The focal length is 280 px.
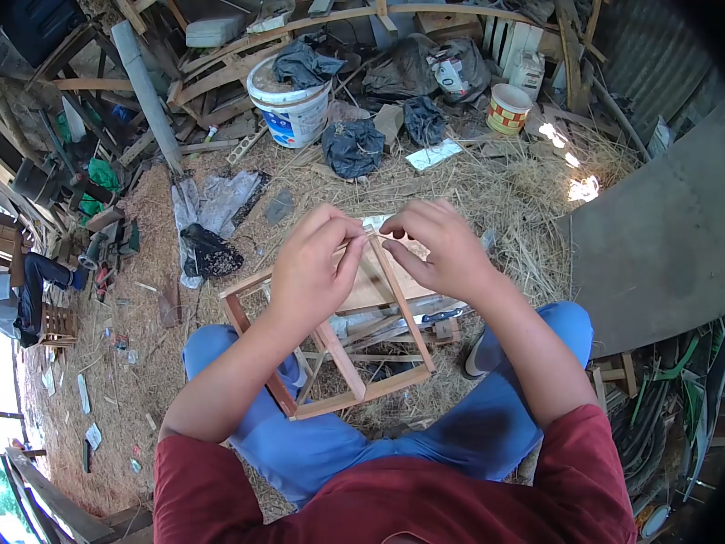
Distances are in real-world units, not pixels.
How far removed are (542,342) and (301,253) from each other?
0.295 metres

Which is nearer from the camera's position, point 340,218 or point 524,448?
point 340,218

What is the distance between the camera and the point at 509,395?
365 mm

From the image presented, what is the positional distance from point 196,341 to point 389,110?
1098 mm

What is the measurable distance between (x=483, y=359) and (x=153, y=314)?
4.123 ft

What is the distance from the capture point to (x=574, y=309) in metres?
0.353

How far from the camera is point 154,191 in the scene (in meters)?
0.980

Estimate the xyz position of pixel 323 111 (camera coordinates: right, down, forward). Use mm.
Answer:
(-141, -621, 938)

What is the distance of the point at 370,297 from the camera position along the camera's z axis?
64.7cm

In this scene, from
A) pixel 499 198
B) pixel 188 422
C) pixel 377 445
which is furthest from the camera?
pixel 499 198

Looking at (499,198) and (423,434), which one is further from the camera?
(499,198)

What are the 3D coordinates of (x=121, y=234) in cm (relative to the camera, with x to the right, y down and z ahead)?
(-108.6, -18.0, 89.8)

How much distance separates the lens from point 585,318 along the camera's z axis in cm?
34.1

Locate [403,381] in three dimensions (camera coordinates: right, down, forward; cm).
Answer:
(5.8, 15.0, 35.9)

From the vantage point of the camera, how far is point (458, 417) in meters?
0.420

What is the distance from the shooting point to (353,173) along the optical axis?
1000 millimetres

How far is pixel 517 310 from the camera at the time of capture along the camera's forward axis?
28.9 cm

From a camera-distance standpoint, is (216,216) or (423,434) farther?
(216,216)

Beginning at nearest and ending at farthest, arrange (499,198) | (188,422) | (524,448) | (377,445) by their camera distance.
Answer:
(188,422) → (524,448) → (377,445) → (499,198)

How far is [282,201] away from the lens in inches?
40.11

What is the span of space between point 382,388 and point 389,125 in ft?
3.297

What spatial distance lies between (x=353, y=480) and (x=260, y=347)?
0.250 meters

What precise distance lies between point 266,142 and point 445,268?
1.143 metres
